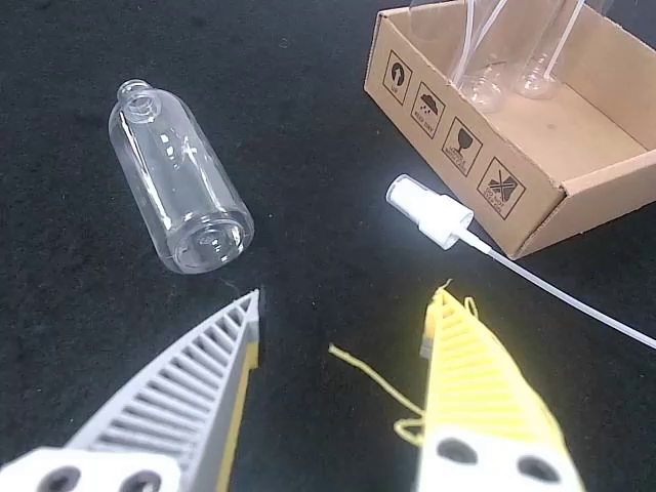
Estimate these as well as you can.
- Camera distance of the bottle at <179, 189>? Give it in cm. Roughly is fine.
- about 20 cm
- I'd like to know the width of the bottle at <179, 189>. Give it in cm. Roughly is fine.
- about 4 cm
